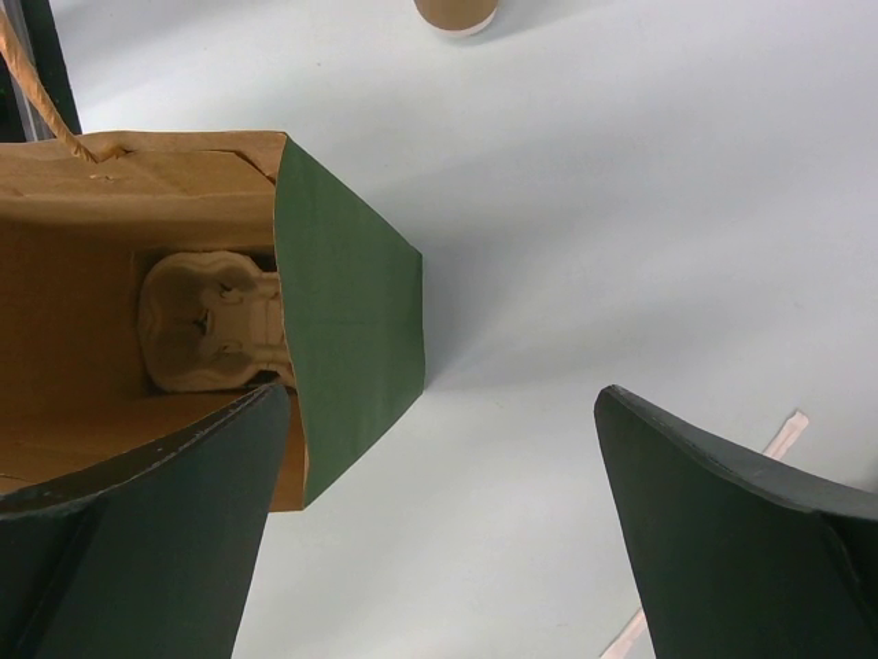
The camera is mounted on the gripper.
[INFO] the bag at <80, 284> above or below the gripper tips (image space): Above
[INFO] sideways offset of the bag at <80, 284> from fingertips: Left by 10 in
